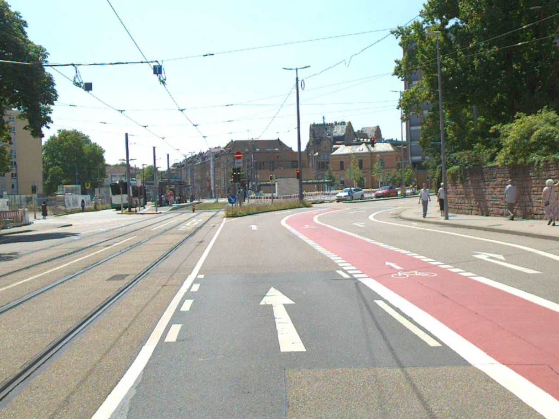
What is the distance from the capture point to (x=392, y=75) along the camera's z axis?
60.2 meters

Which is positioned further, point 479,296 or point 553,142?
point 553,142

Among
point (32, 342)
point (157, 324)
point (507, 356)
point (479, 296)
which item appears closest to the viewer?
point (507, 356)

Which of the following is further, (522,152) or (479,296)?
(522,152)

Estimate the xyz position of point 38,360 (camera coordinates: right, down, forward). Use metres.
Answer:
(-2.30, 1.37, 7.18)

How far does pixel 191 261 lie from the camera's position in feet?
56.2

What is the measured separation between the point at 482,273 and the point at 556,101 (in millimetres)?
22825

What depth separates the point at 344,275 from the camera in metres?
13.4

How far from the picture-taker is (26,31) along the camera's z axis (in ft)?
123

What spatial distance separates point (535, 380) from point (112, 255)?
51.6 feet

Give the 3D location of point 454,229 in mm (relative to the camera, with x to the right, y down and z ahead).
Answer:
(6583, 721, 27485)

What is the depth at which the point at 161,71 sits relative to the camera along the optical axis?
1018 inches

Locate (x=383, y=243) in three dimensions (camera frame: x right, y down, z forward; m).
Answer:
(3.06, 0.94, 21.48)

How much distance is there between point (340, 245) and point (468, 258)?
591 centimetres

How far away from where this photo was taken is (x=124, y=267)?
16.1 m

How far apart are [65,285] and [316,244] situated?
9.69 metres

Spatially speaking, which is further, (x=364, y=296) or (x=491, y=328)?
(x=364, y=296)

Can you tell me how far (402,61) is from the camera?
5815 centimetres

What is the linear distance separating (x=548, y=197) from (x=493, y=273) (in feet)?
44.7

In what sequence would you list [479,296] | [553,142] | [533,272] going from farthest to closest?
[553,142] > [533,272] > [479,296]

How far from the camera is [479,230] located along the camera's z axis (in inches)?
1061

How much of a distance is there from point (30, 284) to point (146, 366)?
7.50 meters

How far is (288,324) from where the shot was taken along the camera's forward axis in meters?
8.43
